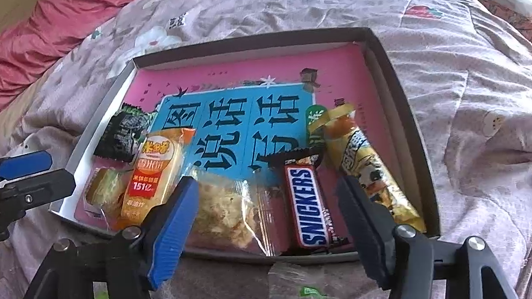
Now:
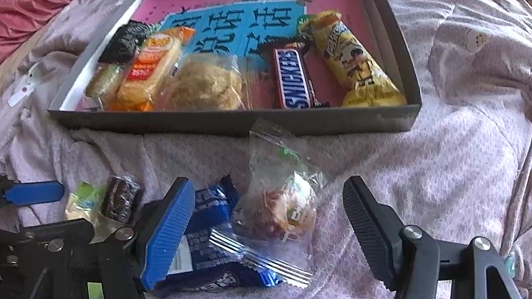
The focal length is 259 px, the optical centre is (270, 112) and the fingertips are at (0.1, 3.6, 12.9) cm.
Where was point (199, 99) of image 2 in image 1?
[211, 232]
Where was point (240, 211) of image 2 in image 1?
out of view
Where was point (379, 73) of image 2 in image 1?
[400, 201]
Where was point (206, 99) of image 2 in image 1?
[218, 232]
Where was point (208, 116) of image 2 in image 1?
[224, 257]
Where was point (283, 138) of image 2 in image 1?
[301, 274]
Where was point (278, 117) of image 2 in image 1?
[297, 261]
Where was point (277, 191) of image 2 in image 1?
out of view
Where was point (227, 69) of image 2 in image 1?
[237, 199]
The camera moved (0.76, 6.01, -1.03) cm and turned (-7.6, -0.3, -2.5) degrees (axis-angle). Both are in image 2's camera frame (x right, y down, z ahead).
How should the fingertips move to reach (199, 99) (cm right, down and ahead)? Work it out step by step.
In image 1: (211, 232)
Lens distortion: too large to triangulate
Depth by eye ≈ 16.0 cm
Right of the camera = (x − centre x) × depth ÷ focal length = (199 − 270) × 16.0 ÷ 259 = -4.4 cm
Down from the camera = (y − centre y) × depth ÷ focal length = (99 − 112) × 16.0 ÷ 259 = -0.8 cm
From the fingertips = (right, down, depth) − fingertips = (-4.4, -0.8, 16.0) − (0.1, 3.6, 12.9) = (-4.5, -4.4, 3.1) cm
Is that point where the fingertips would close? no
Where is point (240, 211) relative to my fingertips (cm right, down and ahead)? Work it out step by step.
In image 1: out of view, so can't triangulate
Depth by eye ≈ 12.5 cm
Right of the camera ≈ -1.5 cm
Down from the camera ≈ 5.1 cm
From the fingertips = (right, down, depth) − fingertips = (-1.5, 5.1, 12.5) − (0.1, 3.6, 12.9) = (-1.6, 1.5, -0.4) cm
Is that point where the fingertips would close? maybe
